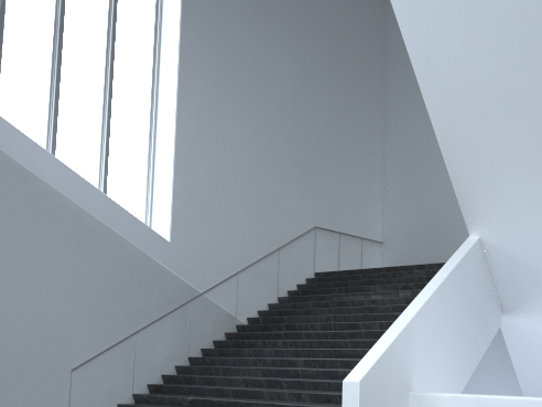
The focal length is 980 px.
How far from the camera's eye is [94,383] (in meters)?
17.3

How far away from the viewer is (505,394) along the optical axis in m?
22.4

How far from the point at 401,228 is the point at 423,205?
96 centimetres

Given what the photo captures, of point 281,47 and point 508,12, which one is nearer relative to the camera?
point 508,12

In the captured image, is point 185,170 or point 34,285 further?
point 185,170

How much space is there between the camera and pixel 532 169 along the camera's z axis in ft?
47.4

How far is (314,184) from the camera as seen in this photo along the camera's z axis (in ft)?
77.4

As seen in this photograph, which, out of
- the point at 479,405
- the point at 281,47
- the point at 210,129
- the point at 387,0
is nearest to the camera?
the point at 479,405

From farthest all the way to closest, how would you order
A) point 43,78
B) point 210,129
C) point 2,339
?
1. point 210,129
2. point 43,78
3. point 2,339

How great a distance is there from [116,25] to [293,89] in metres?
5.34

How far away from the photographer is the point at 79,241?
680 inches

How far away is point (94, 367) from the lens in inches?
682

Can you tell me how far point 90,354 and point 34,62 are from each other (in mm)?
5148

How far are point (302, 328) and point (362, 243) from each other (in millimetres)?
6660

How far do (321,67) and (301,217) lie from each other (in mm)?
3895

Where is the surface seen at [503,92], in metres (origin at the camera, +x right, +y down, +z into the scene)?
(3.29, -1.58, 13.59)

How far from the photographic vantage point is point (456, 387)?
15.3 meters

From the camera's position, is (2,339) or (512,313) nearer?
(2,339)

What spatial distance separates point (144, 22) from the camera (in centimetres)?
1992

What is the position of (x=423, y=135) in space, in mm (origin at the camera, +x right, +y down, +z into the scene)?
(4017, -1804, 25529)

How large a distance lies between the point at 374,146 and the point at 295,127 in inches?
150

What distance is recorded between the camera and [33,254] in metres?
16.4

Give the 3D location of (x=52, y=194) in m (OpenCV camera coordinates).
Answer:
(-3.62, -0.14, 16.83)
